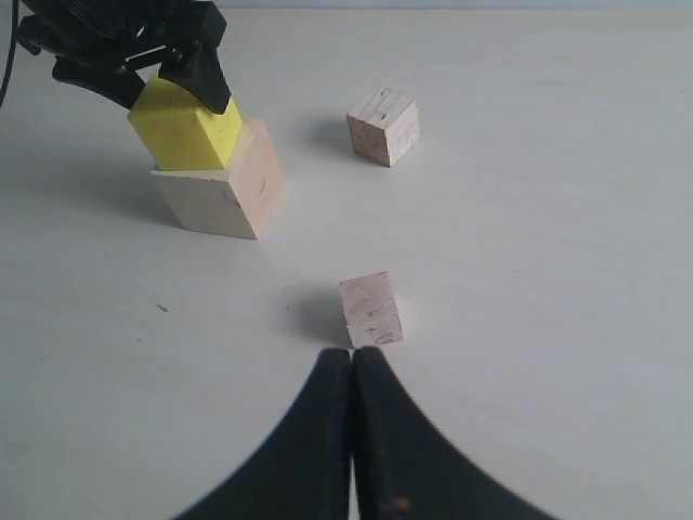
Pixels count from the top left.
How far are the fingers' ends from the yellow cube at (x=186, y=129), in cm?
About 34.5 centimeters

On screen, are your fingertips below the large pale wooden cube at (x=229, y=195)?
Yes

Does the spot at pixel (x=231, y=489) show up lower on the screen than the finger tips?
Yes

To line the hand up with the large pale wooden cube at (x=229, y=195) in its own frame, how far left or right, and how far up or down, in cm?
Left: 9.6 centimeters and down: 5.0 centimeters

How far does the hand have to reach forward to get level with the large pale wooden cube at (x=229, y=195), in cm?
About 34.0 centimeters

